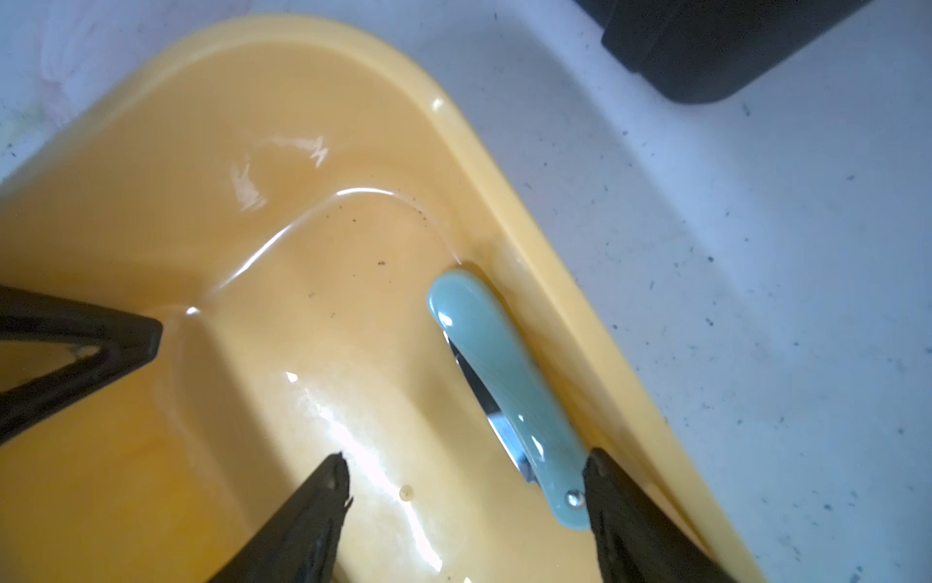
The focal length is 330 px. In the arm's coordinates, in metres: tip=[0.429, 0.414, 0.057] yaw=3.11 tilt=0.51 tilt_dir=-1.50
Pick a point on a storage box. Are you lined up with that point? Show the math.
Storage box: at (151, 127)
Spot straight below the gripper: (467, 432)
Error right in the image ≈ -0.071 m
Error up in the image ≈ 0.083 m
Image right, in the arm's axes = (cos(yaw), sin(yaw)) = (cos(3.11), sin(3.11)) = (-1.000, 0.032)
Image up, in the arm's axes = (-sin(yaw), cos(yaw)) = (-0.032, -1.000)
Move = error right × image right + error up × image up = -0.071 × (-1.000, 0.032) + 0.083 × (-0.032, -1.000) = (0.068, -0.085) m
Goal = tip + move = (0.429, 0.414) + (0.068, -0.085) = (0.497, 0.329) m
Length of the move = √(0.068² + (-0.085)²) = 0.109 m
Lined up (within 0.02 m)? 0.109 ≥ 0.02, so no
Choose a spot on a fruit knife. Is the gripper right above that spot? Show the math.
Fruit knife: at (499, 384)
Spot straight below the gripper: (467, 432)
Error right in the image ≈ 0.011 m
Error up in the image ≈ 0.020 m
Image right, in the arm's axes = (cos(yaw), sin(yaw)) = (cos(3.11), sin(3.11)) = (-1.000, 0.032)
Image up, in the arm's axes = (-sin(yaw), cos(yaw)) = (-0.032, -1.000)
Move = error right × image right + error up × image up = 0.011 × (-1.000, 0.032) + 0.020 × (-0.032, -1.000) = (-0.012, -0.020) m
Goal = tip + move = (0.429, 0.414) + (-0.012, -0.020) = (0.417, 0.394) m
Length of the move = √((-0.012)² + (-0.020)²) = 0.023 m
Lined up (within 0.02 m)? 0.023 ≥ 0.02, so no
